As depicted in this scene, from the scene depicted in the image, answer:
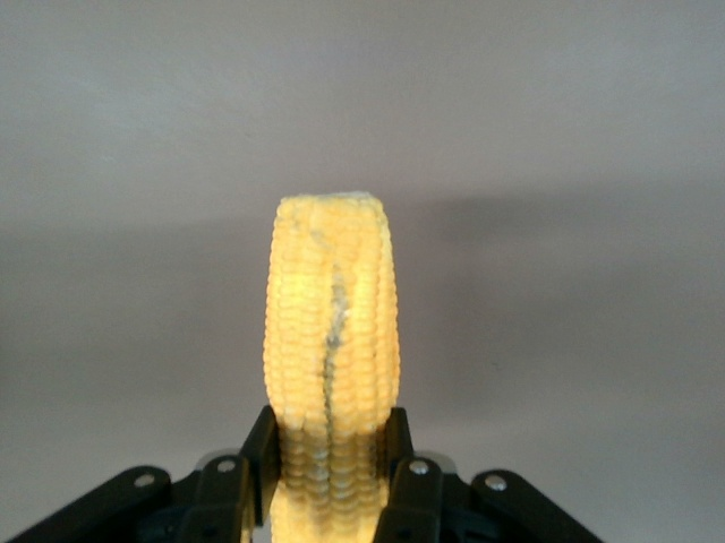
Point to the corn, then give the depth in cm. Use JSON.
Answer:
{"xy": [331, 341], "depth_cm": 14.4}

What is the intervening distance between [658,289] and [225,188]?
30.0cm

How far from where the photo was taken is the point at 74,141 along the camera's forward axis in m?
0.262

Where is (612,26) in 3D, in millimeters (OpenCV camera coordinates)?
(146, -146, 256)

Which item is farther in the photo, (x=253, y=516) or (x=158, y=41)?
(x=158, y=41)

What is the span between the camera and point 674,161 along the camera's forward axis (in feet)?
0.917

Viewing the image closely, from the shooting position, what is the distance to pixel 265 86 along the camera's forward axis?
10.15 inches

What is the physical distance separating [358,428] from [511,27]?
0.240 meters

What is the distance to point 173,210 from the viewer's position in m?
0.275

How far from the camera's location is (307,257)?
5.72 inches

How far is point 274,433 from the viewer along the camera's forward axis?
0.143 metres

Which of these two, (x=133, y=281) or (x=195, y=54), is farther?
(x=133, y=281)

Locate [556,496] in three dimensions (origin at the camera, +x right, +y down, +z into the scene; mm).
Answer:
(154, 180, 350)

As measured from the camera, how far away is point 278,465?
5.84 inches

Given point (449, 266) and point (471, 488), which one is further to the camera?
point (449, 266)

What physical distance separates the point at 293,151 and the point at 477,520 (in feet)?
0.734

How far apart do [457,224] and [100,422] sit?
289 millimetres

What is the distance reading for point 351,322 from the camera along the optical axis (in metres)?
0.145
